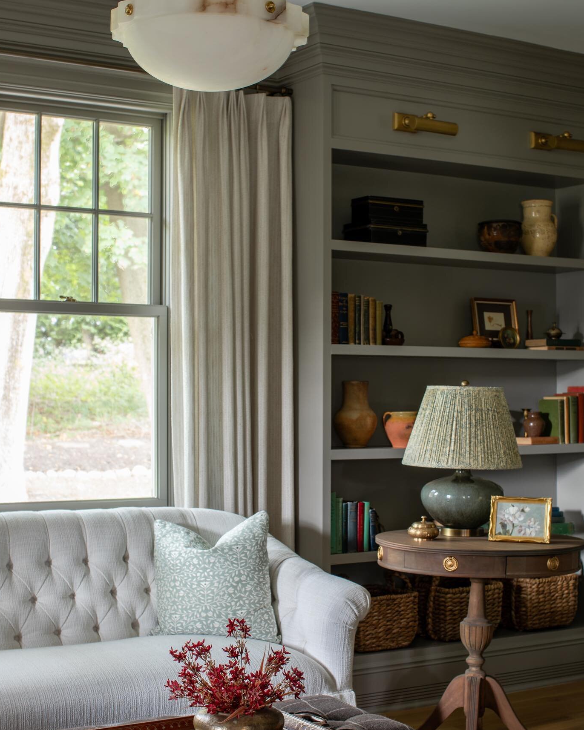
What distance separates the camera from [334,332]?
380 cm

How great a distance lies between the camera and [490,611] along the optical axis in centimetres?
401

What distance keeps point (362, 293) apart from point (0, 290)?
62.1 inches

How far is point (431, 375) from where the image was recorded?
4.24 m

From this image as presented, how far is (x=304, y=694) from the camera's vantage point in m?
2.72

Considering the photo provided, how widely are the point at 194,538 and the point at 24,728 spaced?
0.93 meters

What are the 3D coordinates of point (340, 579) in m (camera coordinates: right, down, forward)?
(0.17, 0.74, 3.08)

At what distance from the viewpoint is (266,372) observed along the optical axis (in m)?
3.73

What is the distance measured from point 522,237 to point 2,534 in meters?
2.73

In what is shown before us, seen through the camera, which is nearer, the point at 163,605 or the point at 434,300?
the point at 163,605

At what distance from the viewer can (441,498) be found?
10.7 feet

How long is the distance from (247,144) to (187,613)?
1.92m

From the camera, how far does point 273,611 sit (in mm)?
3135

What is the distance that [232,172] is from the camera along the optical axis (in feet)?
12.2

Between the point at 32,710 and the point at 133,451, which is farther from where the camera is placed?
the point at 133,451

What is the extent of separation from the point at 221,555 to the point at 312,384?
0.92 metres

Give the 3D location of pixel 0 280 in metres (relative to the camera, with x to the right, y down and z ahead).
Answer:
(-1.15, -0.33, 3.53)

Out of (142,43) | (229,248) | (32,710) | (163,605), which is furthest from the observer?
(229,248)

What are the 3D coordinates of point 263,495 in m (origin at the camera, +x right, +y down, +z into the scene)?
(-0.12, 0.55, 3.71)

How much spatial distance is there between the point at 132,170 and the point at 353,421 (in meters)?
1.43

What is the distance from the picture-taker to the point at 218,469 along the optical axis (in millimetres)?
3693

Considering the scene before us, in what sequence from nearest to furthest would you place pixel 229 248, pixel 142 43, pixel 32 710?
pixel 142 43
pixel 32 710
pixel 229 248

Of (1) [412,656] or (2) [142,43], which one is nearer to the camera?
(2) [142,43]
